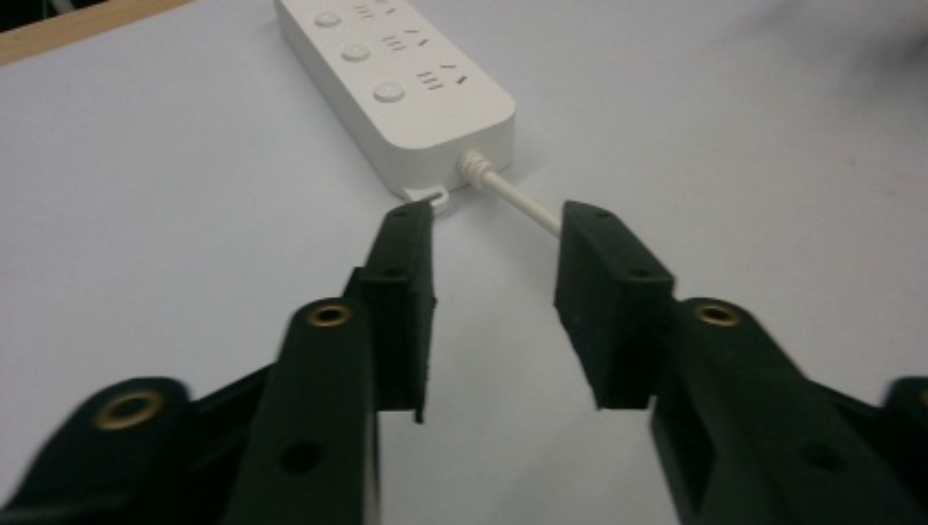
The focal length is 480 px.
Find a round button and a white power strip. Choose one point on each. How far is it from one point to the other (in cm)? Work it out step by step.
Round button: at (388, 92), depth: about 23.1 cm
White power strip: at (423, 108), depth: about 22.8 cm
Difference in the image plane: about 1.9 cm
Depth difference = 23.1 - 22.8 = 0.3 cm
Total distance = sqrt(difference in the image plane^2 + depth difference^2) = sqrt(1.9^2 + 0.3^2) = 1.9 cm
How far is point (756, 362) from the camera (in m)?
0.07
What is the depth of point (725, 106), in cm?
28.3
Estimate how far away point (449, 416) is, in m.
0.17
